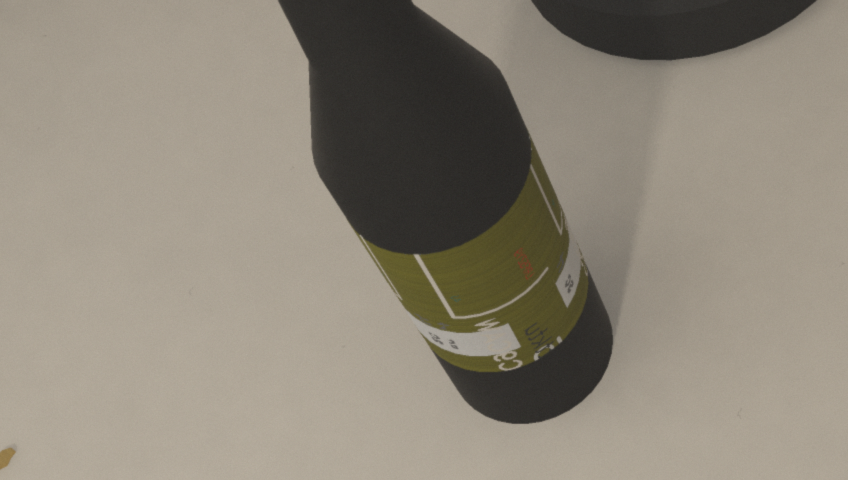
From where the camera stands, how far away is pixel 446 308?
483 mm

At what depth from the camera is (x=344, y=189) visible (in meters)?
0.443

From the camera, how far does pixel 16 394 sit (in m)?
0.624

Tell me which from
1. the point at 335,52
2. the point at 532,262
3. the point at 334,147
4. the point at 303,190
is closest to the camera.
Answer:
the point at 335,52

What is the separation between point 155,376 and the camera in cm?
60.8

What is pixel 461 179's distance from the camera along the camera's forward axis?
0.435 metres

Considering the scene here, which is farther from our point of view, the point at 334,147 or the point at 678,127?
the point at 678,127

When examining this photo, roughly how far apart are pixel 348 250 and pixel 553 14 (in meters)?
0.123

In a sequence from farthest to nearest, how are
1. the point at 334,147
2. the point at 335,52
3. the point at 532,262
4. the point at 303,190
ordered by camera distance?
the point at 303,190
the point at 532,262
the point at 334,147
the point at 335,52

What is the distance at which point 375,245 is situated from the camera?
1.521 ft

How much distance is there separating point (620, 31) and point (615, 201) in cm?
6.6

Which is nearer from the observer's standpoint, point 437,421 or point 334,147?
point 334,147

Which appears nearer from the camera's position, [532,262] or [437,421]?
[532,262]

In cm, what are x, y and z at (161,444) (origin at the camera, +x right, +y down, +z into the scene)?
(-9.8, 7.6, 59.1)

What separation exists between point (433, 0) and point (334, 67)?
265 millimetres

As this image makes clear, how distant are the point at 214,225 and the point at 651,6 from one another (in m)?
0.194

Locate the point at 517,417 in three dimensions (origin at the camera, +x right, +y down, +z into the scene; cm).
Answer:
(3.2, 6.1, 54.5)

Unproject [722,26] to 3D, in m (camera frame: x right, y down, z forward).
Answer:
(0.111, -0.079, 0.590)

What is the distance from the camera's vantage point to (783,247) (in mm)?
554

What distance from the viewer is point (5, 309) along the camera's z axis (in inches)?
25.57

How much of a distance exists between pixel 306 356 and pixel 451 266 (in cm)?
14.4

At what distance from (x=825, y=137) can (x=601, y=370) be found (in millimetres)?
120

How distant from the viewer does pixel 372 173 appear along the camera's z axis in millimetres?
432
